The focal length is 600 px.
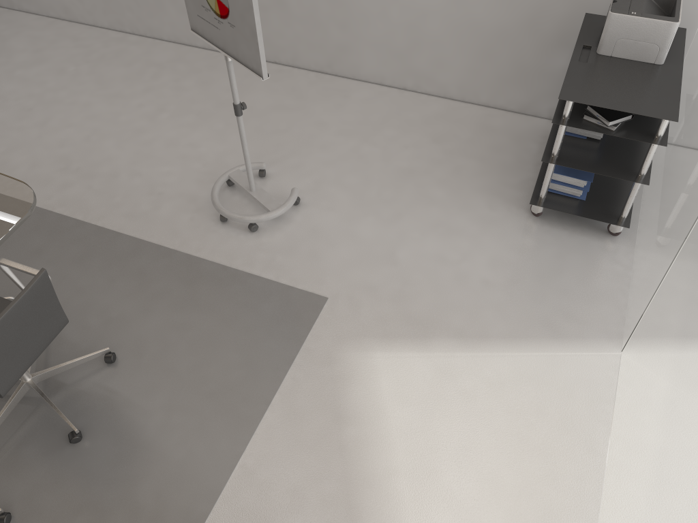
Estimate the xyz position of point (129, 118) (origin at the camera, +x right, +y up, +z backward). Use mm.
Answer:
(-1627, 1060, -4489)

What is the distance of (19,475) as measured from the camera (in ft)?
8.78

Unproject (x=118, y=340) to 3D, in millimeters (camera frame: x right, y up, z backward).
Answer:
(-1202, -410, -3149)

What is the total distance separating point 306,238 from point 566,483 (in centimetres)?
191

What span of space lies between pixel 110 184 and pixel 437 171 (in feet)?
7.11

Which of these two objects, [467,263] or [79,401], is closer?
[79,401]

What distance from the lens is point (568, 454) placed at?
2.69 metres

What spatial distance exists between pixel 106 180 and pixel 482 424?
2853mm

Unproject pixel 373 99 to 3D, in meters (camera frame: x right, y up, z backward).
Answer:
(0.19, 1.23, -4.59)

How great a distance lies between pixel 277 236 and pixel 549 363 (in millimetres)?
1693

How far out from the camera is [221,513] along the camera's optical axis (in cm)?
255

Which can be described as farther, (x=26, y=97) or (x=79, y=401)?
(x=26, y=97)

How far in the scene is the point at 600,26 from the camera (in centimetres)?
353

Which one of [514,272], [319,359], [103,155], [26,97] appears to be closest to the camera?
[319,359]

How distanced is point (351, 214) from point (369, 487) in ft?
5.62

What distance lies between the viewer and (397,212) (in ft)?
12.3

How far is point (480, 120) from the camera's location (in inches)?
172

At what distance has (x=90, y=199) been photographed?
389 cm

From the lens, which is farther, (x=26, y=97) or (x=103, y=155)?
(x=26, y=97)

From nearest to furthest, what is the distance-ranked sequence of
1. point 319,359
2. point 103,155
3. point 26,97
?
point 319,359 → point 103,155 → point 26,97

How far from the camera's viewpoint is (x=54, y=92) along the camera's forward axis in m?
4.75

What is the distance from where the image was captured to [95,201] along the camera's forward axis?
3.88 metres

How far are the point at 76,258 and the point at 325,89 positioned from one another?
2.25m
